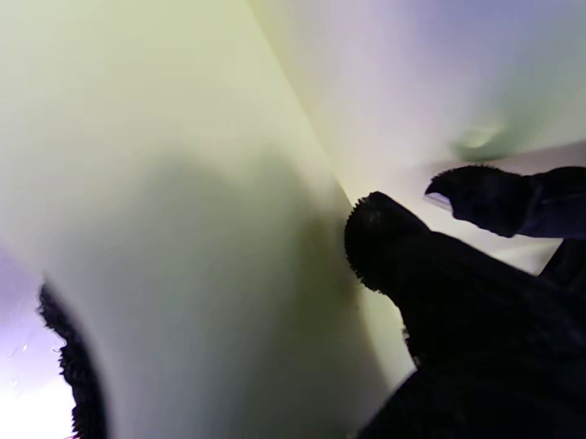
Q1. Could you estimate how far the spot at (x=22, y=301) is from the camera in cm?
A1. 12.3

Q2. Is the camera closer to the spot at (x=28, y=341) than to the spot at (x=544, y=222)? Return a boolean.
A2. False

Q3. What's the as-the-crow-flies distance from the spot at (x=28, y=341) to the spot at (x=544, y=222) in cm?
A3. 18.0

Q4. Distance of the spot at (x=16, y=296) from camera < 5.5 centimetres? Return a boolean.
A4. False

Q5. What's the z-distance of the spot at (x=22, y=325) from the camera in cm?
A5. 12.4

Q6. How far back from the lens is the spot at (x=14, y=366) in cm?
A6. 12.4

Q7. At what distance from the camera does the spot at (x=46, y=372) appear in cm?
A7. 13.2

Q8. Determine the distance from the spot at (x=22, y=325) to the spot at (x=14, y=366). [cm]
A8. 1.5

